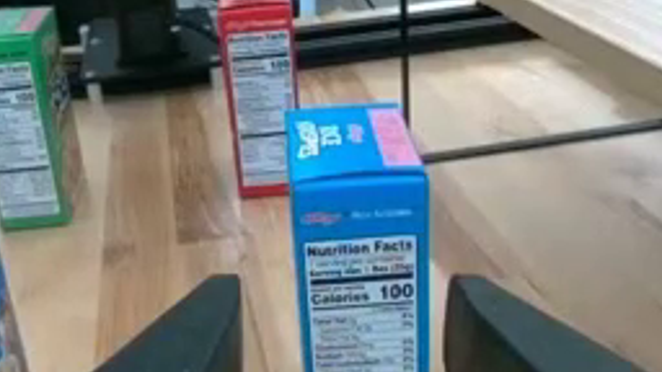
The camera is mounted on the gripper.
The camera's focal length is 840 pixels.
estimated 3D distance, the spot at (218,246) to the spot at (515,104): 0.269 meters.
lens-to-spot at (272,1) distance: 0.496 meters.
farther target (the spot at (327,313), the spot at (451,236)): The spot at (451,236).
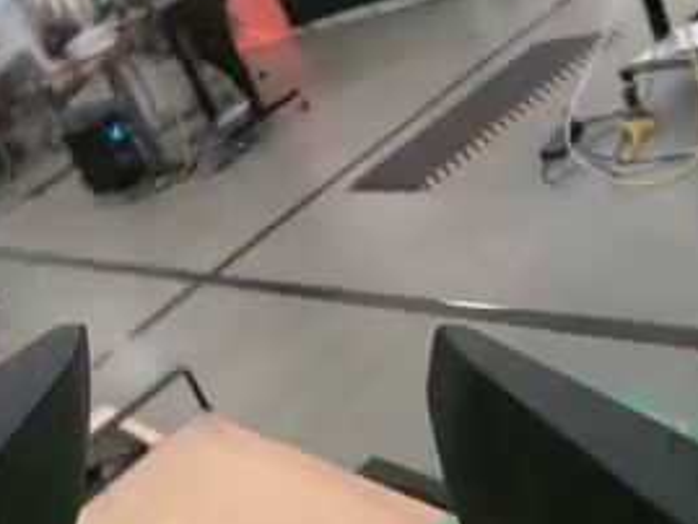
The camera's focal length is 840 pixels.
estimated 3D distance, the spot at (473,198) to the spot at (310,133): 1.467 meters.
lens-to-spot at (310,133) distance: 4.352 meters.
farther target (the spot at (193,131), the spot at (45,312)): The spot at (193,131).
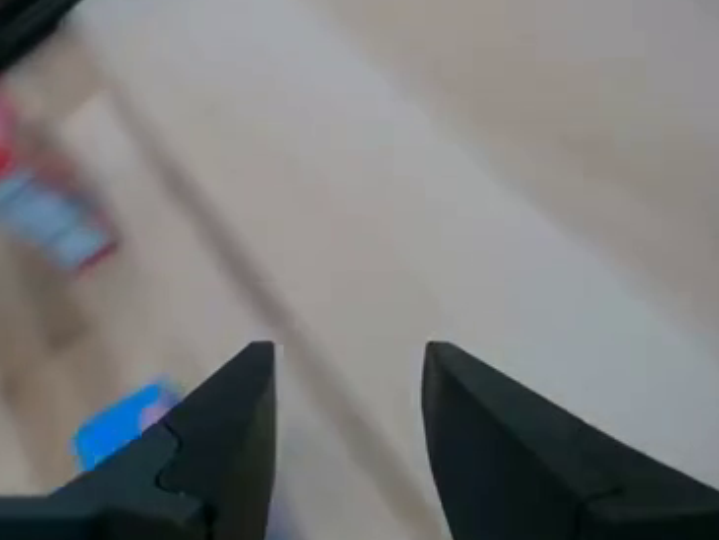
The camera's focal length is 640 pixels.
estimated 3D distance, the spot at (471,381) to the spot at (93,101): 0.506 meters.
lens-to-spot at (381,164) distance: 0.422 meters.
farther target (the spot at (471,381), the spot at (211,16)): The spot at (211,16).
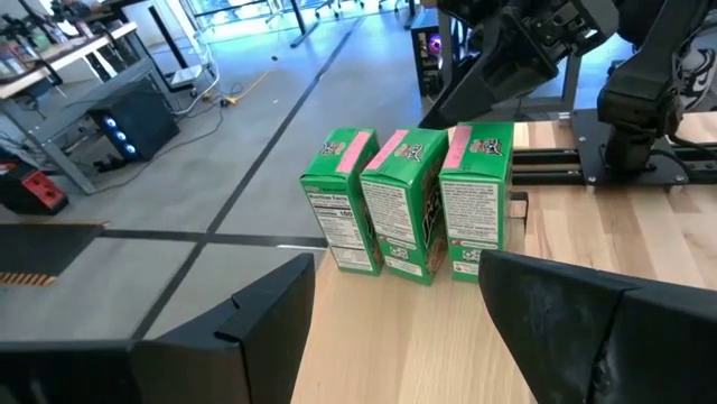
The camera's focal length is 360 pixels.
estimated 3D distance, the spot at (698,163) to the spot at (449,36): 1.424 meters.
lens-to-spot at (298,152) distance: 2.519 meters.
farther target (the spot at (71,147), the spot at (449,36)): The spot at (71,147).
